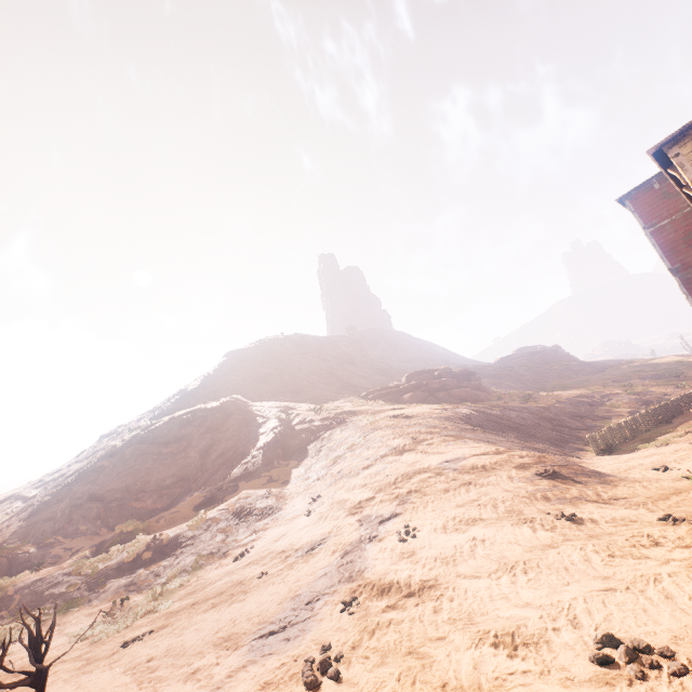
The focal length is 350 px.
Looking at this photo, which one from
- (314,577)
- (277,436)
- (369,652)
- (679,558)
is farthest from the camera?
(277,436)

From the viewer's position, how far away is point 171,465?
2450cm

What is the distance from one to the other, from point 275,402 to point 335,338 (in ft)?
118

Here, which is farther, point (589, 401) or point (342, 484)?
point (589, 401)

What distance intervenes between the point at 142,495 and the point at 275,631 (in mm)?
20742

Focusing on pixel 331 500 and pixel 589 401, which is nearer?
pixel 331 500

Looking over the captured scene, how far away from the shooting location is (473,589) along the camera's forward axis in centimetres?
587

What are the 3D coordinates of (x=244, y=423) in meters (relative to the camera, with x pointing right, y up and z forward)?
(-7.67, -5.87, 26.25)

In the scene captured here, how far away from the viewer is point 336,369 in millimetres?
48625

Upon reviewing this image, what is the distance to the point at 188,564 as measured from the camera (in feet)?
43.9

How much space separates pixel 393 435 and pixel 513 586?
39.7ft

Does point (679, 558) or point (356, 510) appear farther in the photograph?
point (356, 510)

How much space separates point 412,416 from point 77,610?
1688cm

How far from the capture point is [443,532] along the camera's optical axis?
830cm

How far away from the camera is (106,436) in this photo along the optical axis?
44.7 metres

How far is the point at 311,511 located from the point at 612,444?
13.6m

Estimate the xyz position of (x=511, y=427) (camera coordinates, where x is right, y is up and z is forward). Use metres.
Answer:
(9.41, -4.63, 19.62)

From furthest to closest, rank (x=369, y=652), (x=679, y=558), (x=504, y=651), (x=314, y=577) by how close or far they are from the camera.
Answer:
(x=314, y=577)
(x=679, y=558)
(x=369, y=652)
(x=504, y=651)

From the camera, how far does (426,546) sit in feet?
25.9

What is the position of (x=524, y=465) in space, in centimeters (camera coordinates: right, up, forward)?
(583, -389, 1127)

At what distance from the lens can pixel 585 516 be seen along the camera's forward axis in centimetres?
781

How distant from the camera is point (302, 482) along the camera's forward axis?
16984 millimetres

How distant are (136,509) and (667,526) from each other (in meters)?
25.8
